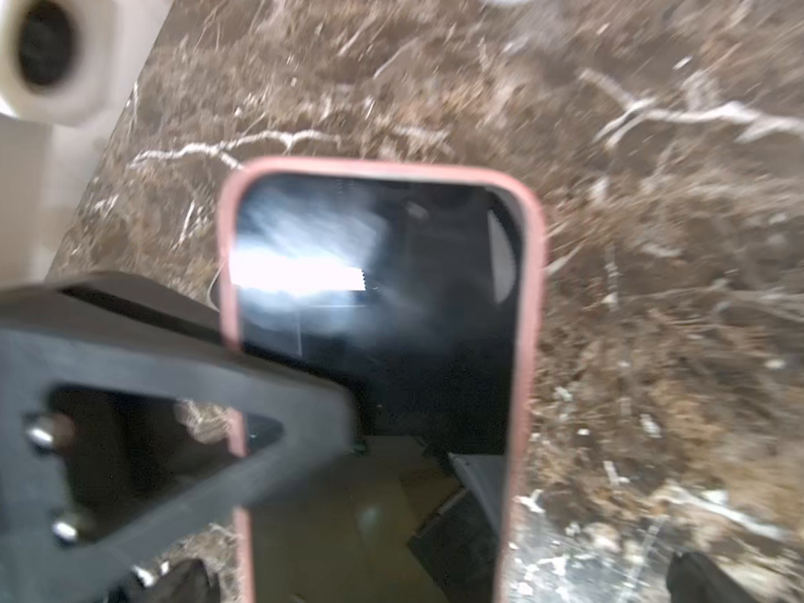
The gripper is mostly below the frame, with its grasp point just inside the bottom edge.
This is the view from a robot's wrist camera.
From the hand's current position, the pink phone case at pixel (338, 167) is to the left.
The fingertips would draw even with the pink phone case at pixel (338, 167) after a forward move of 5 cm.
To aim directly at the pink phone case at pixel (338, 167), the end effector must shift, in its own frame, up.
